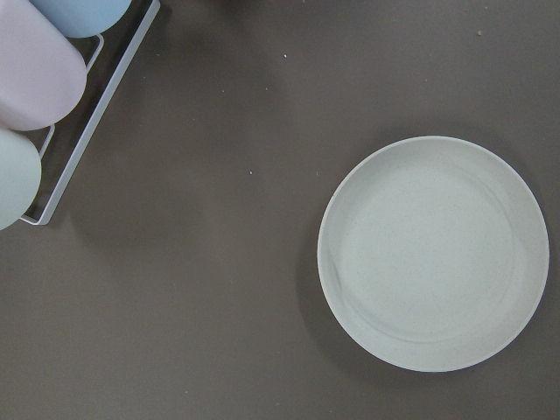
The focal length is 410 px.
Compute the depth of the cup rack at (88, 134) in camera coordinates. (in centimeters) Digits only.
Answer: 36.3
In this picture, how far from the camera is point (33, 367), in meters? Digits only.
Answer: 0.360
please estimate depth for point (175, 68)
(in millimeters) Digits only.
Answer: 370
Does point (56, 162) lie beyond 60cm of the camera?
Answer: Nope
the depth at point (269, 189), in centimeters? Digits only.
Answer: 37.1
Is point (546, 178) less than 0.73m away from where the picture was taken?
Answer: Yep
